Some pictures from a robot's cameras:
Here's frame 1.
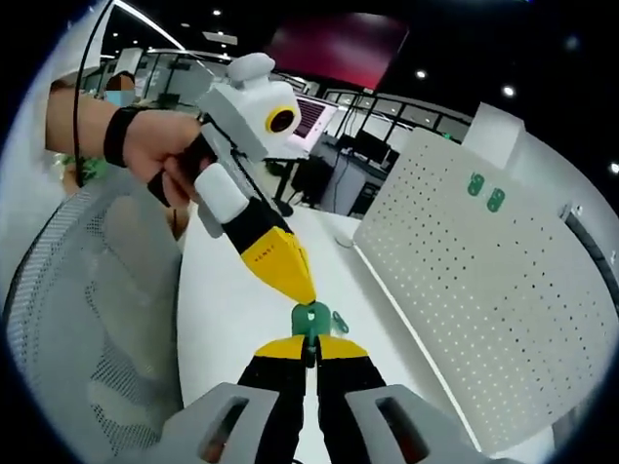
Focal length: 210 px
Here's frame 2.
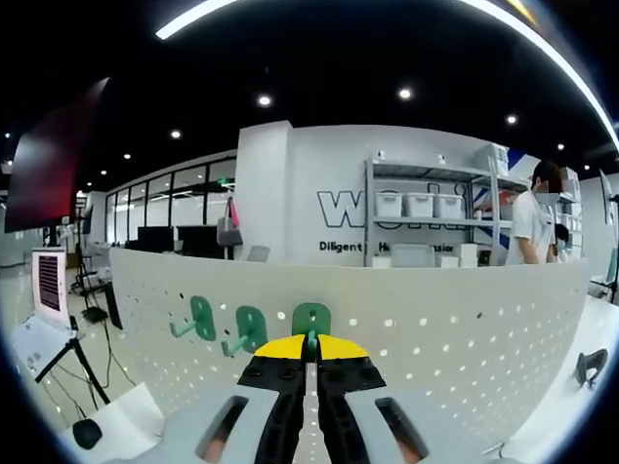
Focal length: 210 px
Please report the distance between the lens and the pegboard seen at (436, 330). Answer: About 4.6 in from the camera.
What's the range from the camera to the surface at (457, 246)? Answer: 83.1 in.
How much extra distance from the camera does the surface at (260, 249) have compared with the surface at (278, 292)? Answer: 88.7 in farther.
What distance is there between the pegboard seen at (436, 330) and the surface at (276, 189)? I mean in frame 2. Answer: My estimate is 96.1 in.
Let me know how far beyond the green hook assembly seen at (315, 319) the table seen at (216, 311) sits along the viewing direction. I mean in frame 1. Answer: 5.5 in, approximately.
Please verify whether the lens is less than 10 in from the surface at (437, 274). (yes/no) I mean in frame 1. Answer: No
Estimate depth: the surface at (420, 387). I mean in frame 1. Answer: Looks like 9.9 in.
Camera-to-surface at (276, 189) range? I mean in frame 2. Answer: Close to 95.8 in.
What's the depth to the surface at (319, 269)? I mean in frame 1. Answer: Close to 16.9 in.
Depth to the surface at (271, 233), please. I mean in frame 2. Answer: Somewhere near 96.4 in.
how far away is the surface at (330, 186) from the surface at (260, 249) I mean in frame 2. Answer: It's about 45.7 in.
